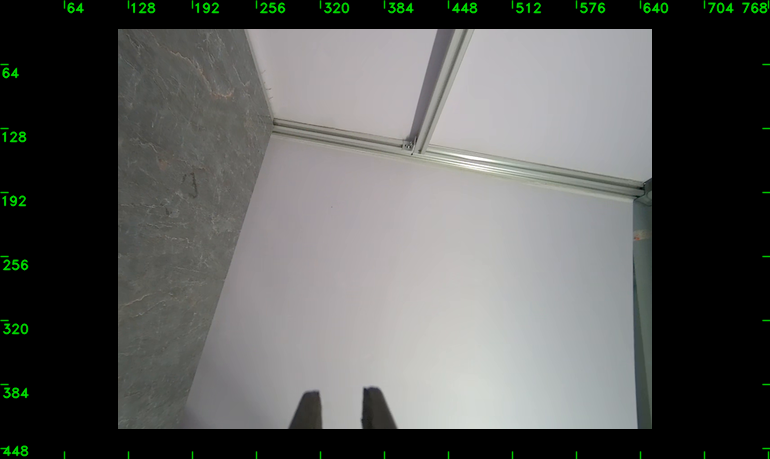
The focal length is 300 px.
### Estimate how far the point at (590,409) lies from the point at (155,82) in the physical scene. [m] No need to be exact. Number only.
0.97

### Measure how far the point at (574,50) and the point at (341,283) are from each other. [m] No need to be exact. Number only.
0.60

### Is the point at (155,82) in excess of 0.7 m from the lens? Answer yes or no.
No.

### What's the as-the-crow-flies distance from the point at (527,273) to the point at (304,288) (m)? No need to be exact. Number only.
0.54

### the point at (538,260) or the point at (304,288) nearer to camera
point at (304,288)

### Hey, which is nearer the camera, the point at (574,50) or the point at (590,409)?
point at (574,50)

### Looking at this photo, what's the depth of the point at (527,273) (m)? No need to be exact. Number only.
0.80

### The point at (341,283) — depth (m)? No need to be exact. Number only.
0.71

